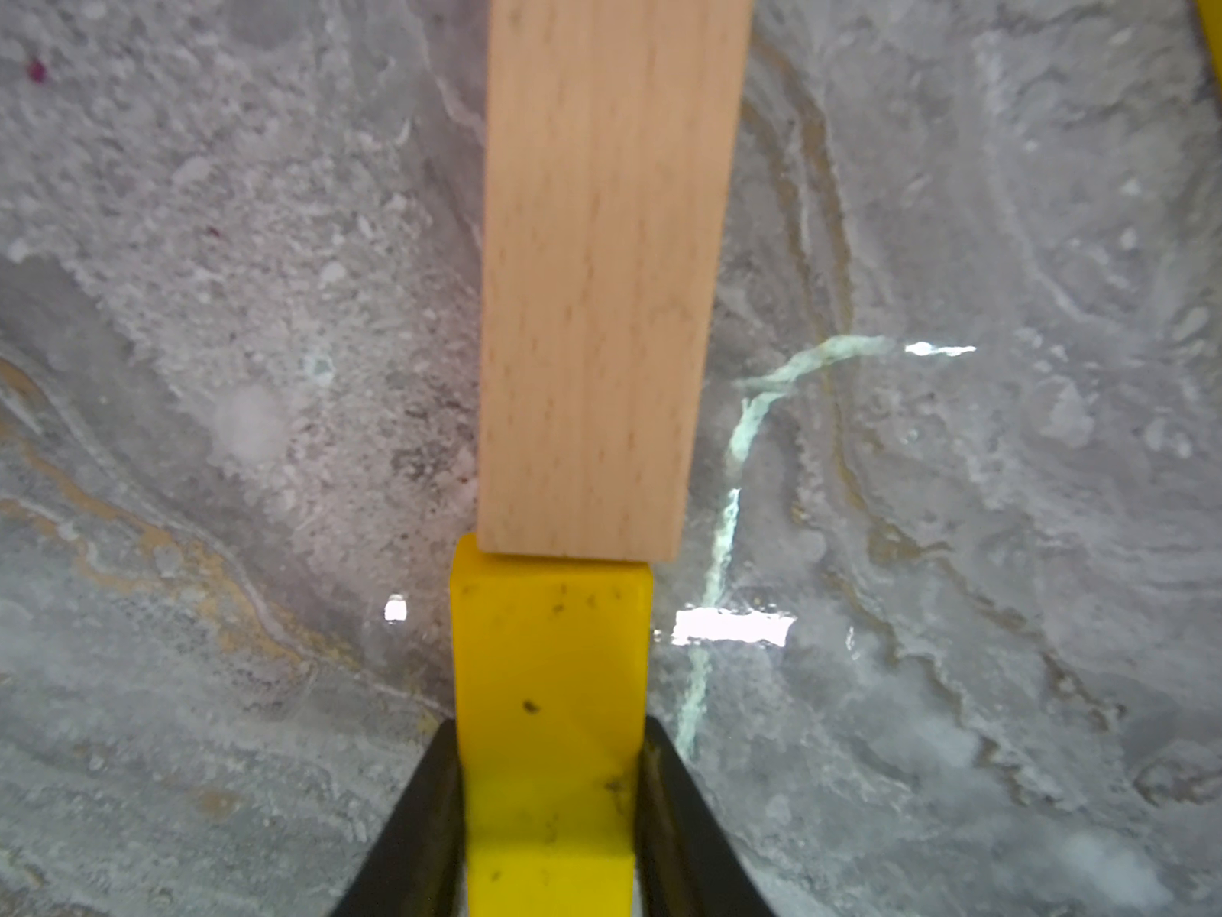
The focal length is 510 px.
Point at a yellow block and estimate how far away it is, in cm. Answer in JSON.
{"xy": [549, 622], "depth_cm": 7.5}
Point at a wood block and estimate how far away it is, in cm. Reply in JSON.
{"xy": [615, 78], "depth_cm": 5.8}
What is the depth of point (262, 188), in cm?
7.3
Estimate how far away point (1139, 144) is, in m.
0.074
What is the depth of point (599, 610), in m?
0.075
